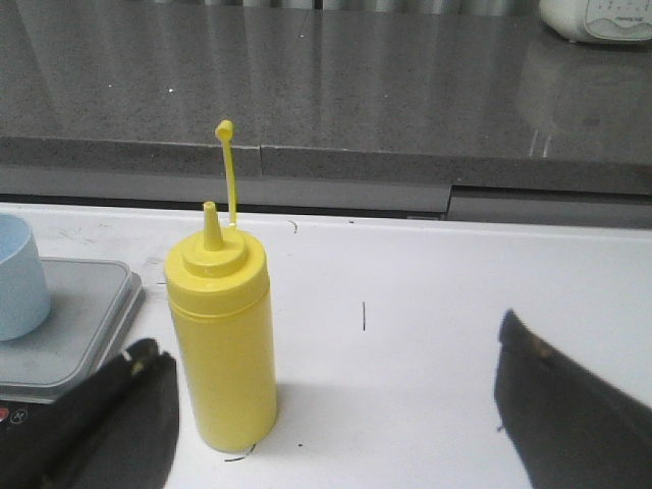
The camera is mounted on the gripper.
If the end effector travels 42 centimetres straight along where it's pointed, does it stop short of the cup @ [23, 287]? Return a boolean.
false
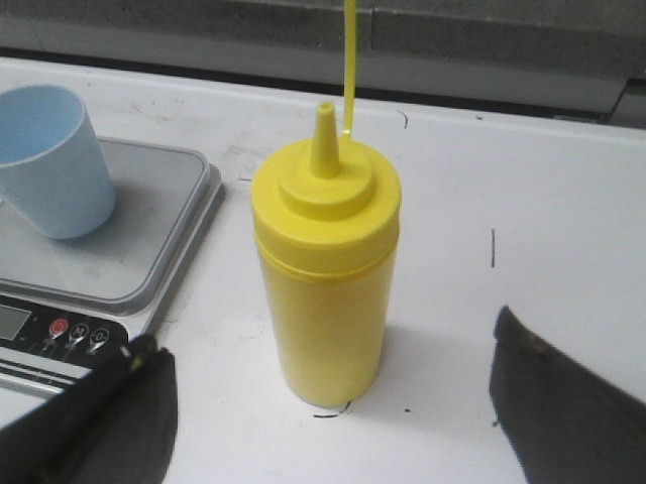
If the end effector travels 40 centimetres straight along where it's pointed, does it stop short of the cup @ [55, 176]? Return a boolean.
false
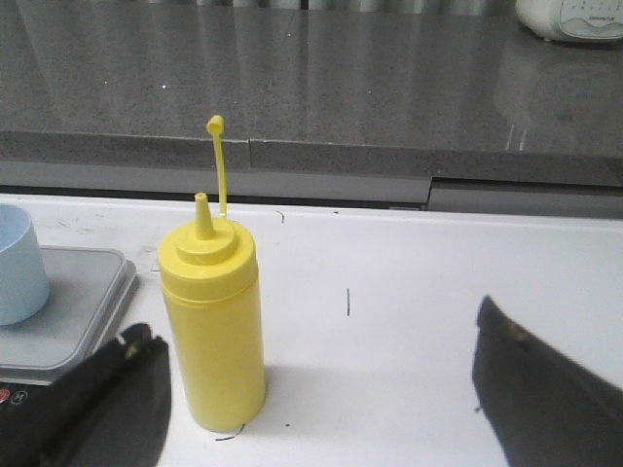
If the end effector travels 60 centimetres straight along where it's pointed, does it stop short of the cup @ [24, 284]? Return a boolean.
false
